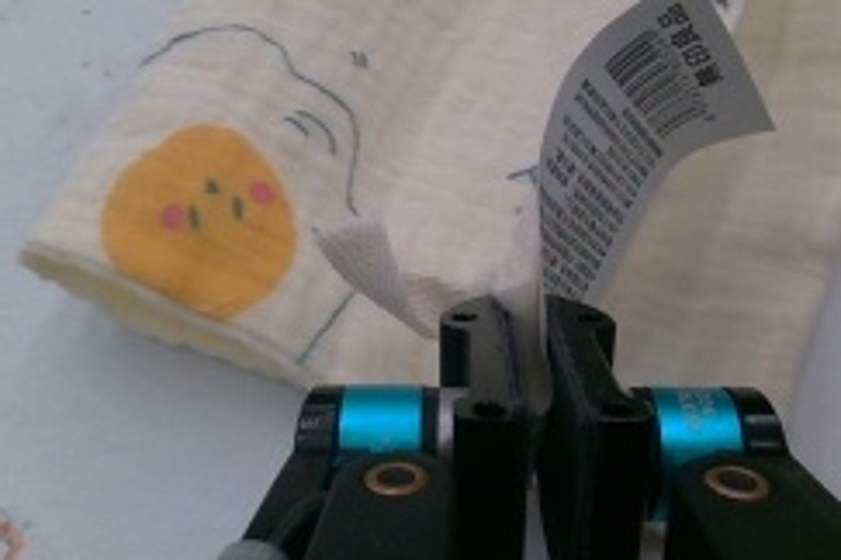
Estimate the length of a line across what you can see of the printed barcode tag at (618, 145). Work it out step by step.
Physical size ~ 3.6 cm
Edges: (542, 222), (728, 36)
Size in the image = sqrt((728 - 542)**2 + (222 - 36)**2) = 263 px
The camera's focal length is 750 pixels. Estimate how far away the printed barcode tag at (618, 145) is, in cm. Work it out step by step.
Distance = focal length * physical size / size in the image = 750 * 3.6 / 263 = 10.3 cm
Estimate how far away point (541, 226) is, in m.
0.104
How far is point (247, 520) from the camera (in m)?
0.127
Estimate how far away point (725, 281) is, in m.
0.129
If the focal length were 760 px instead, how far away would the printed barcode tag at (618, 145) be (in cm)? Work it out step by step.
Distance = focal length * physical size / size in the image = 760 * 3.6 / 263 = 10.4 cm
